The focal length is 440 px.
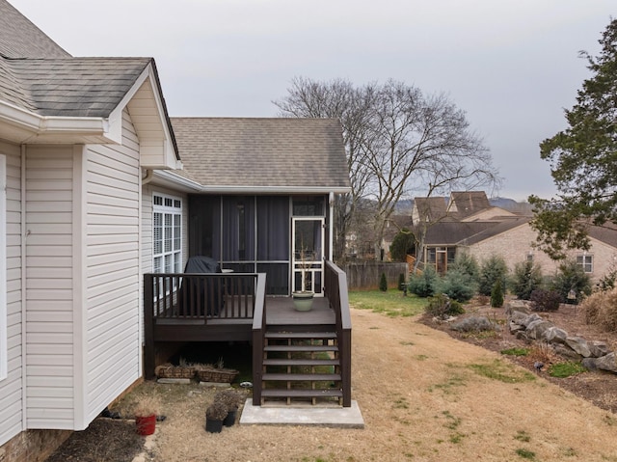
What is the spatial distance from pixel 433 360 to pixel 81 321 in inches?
269

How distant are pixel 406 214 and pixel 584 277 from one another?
35511 mm

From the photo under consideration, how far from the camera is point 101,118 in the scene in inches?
148

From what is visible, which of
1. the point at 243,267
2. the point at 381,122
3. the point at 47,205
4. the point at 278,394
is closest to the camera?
the point at 47,205

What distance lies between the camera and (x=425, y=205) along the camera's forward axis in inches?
1086

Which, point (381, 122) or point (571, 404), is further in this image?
point (381, 122)

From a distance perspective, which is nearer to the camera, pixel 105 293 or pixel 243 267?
pixel 105 293

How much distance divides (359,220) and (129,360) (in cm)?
2350

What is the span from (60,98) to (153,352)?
441 cm

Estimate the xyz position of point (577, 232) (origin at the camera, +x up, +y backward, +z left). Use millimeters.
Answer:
(-52, -11750, -7215)

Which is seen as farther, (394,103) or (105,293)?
(394,103)

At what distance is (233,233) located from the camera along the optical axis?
10.4m

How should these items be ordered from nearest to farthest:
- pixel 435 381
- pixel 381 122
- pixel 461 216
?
pixel 435 381 → pixel 381 122 → pixel 461 216

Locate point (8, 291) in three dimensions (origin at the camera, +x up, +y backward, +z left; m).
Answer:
(-0.54, -3.93, 2.69)

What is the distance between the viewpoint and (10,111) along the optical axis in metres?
3.30

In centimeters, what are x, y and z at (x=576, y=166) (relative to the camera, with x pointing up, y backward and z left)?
(171, -1159, -709)

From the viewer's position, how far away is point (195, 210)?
10.4m

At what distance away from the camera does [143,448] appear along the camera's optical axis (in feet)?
15.9

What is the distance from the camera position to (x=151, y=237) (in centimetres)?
742

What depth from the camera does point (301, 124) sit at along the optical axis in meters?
13.2

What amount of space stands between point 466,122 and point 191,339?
24.0 meters

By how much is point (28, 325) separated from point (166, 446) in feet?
6.61

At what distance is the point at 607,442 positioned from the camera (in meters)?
5.30
